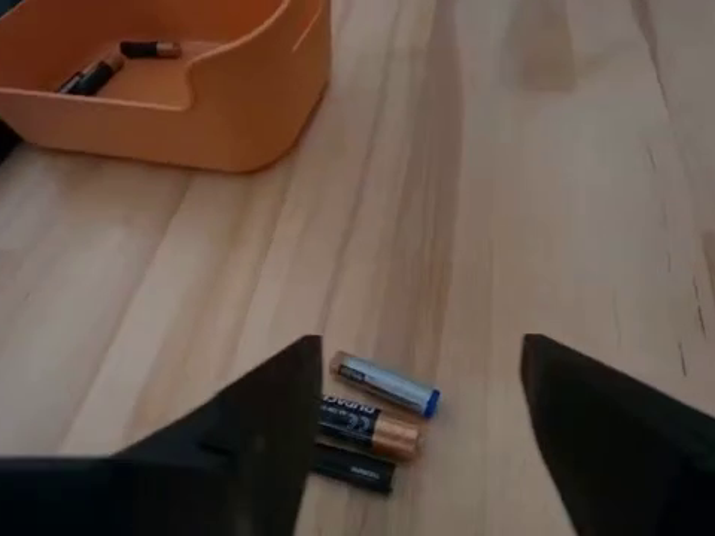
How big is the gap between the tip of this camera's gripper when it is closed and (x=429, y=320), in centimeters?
9.4

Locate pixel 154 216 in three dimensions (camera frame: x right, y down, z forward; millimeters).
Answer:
(-107, -27, 257)

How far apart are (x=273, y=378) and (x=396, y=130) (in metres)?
0.221

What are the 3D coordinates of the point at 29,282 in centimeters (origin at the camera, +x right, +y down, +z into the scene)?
(-16.1, 0.7, 24.0)

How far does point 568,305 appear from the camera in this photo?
0.197 meters

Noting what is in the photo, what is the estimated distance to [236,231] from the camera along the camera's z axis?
244 mm

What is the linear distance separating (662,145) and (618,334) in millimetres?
121

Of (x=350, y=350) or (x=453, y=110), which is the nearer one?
(x=350, y=350)

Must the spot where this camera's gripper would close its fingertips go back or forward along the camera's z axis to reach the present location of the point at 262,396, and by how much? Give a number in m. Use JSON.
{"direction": "back", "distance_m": 0.034}

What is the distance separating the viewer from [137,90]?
0.327 metres

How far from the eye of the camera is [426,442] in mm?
172

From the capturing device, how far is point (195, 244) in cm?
24.1

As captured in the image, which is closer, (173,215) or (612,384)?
(612,384)

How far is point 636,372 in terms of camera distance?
17.7 cm

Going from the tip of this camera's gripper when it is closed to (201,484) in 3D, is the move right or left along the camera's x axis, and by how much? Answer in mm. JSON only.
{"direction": "left", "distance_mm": 30}

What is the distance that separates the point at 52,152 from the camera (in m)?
0.300

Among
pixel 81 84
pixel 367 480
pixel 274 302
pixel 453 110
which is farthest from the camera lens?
pixel 81 84

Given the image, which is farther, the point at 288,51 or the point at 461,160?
the point at 461,160

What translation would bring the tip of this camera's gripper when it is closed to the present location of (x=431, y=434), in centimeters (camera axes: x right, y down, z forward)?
(1.3, 4.0, 6.5)

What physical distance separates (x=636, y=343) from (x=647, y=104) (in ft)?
0.510

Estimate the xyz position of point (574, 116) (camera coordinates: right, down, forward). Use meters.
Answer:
(0.122, -0.085, 0.266)

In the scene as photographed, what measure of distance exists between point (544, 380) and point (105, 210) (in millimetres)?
249

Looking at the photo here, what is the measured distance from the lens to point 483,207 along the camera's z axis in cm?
23.4

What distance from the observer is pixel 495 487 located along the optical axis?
0.160 meters

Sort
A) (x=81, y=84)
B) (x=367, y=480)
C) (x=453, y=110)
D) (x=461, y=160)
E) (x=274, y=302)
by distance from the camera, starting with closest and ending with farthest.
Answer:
(x=367, y=480) → (x=274, y=302) → (x=461, y=160) → (x=453, y=110) → (x=81, y=84)

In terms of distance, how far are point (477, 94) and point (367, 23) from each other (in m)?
0.116

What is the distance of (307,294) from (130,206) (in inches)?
4.72
